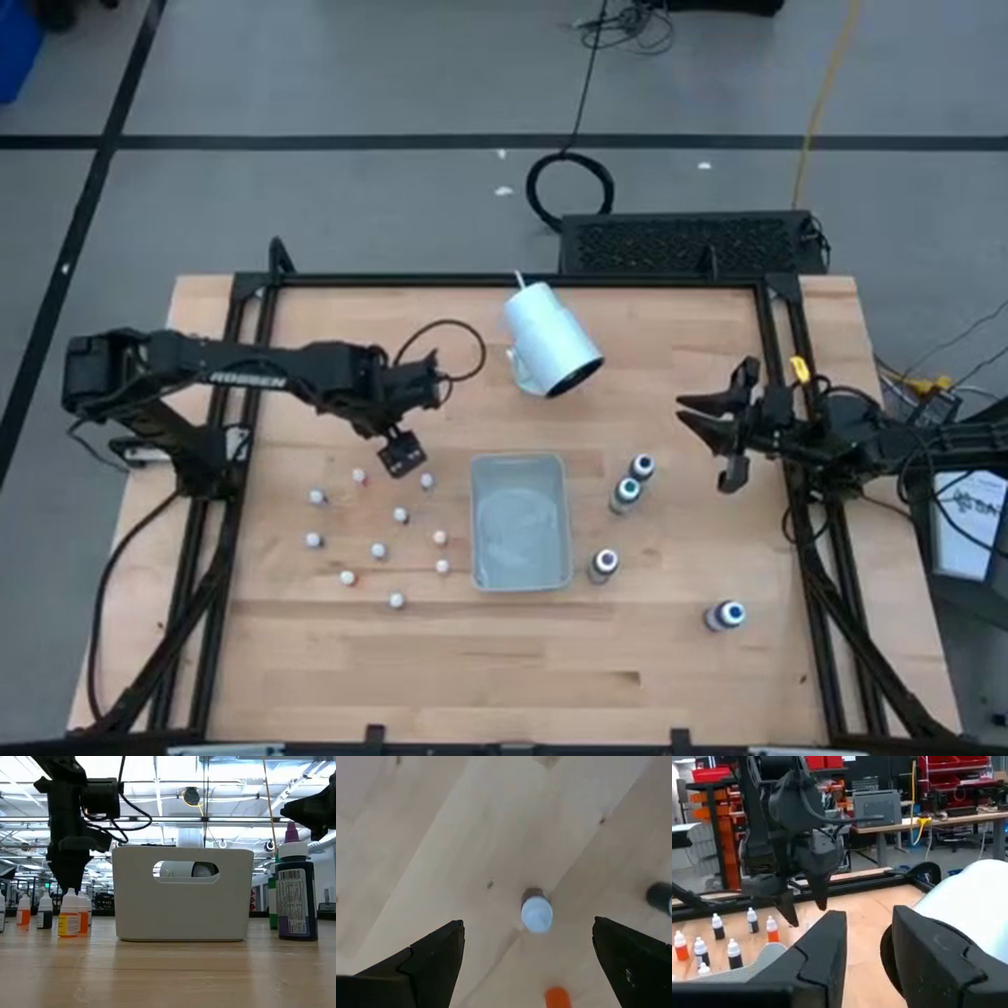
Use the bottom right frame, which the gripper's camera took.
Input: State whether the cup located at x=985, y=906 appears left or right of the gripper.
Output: right
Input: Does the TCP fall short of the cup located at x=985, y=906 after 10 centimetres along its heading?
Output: yes
